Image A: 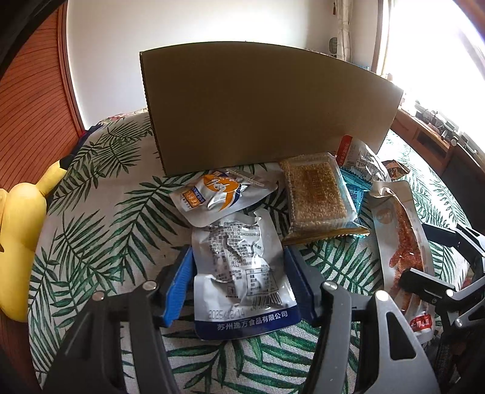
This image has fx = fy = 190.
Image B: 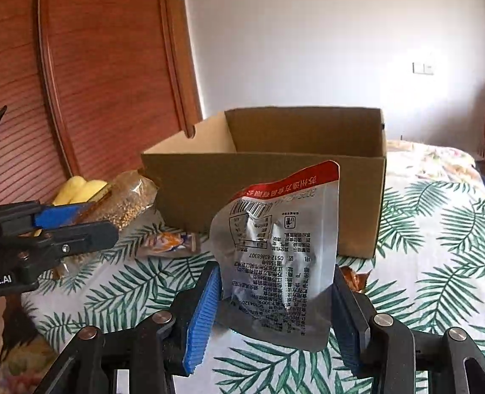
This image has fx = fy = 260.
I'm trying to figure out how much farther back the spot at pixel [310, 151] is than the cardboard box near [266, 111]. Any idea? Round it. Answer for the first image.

5 centimeters

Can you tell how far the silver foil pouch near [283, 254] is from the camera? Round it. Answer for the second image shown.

10 centimeters

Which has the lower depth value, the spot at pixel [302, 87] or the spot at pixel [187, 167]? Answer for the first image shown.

the spot at pixel [302, 87]

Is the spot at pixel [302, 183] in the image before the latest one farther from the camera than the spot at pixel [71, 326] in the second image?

nope

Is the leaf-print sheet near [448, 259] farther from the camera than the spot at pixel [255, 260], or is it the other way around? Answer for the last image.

the leaf-print sheet near [448, 259]

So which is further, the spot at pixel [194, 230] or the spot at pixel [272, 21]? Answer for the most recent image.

the spot at pixel [272, 21]

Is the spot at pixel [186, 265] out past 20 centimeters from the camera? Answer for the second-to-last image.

nope

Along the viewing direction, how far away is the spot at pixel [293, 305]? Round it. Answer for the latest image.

10 centimeters

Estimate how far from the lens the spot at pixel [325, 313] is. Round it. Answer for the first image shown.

6 centimeters

